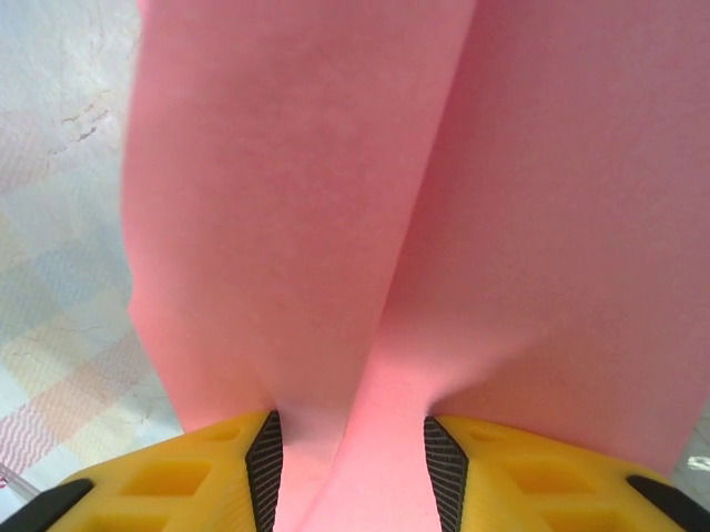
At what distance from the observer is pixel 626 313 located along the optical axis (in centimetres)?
6.0

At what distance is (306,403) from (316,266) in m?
0.037

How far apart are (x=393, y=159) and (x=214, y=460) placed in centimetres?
5.4

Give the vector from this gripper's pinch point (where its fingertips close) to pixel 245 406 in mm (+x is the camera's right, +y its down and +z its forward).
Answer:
(-26, -2, 10)

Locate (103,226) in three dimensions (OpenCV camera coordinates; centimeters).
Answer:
(-6.9, -1.1, 12.1)

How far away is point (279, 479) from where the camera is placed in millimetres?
92

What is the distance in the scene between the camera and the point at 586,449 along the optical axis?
0.073 meters

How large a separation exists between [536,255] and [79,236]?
129 mm

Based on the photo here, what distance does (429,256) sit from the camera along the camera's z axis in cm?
6.9

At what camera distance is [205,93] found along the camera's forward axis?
7.0cm

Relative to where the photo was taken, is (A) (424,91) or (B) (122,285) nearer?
(A) (424,91)

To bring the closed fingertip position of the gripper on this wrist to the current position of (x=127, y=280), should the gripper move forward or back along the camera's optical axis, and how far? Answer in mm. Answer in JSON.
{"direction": "forward", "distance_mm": 36}

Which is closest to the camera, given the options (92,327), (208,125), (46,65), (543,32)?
(543,32)

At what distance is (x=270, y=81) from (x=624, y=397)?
71 millimetres

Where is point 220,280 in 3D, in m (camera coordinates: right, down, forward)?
(-0.026, 0.003, 0.089)

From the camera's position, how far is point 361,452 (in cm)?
10.1

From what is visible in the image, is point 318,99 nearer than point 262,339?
Yes

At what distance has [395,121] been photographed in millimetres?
61

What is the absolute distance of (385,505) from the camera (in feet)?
0.366

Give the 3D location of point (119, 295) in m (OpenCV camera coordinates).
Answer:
(-0.073, 0.009, 0.137)

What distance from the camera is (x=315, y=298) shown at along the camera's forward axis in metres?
0.081

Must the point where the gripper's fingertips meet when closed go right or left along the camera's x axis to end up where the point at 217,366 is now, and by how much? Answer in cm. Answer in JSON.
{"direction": "left", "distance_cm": 3.2}

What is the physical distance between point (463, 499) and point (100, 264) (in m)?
0.120

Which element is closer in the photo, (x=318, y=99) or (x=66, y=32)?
(x=318, y=99)

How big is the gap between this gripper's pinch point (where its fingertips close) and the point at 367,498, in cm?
3.1

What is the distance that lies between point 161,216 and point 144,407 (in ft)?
0.384

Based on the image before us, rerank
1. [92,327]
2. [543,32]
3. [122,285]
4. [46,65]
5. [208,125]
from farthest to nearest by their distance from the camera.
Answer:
[92,327] → [122,285] → [46,65] → [208,125] → [543,32]
